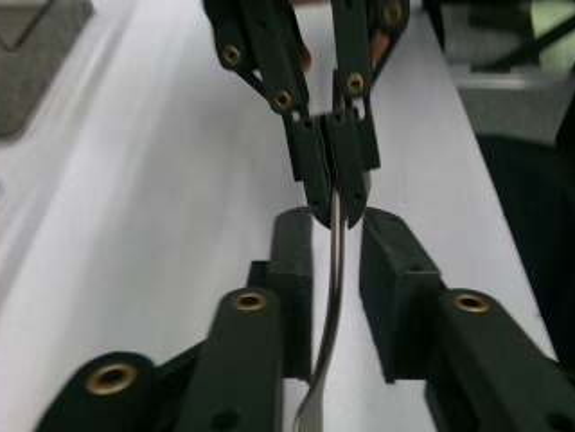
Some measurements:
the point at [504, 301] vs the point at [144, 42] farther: The point at [144, 42]
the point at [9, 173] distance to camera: 8.5 in
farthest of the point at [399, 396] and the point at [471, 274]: The point at [471, 274]
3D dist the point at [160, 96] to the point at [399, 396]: 8.5 in
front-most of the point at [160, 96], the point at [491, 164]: The point at [160, 96]
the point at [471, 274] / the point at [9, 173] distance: 9.6 in
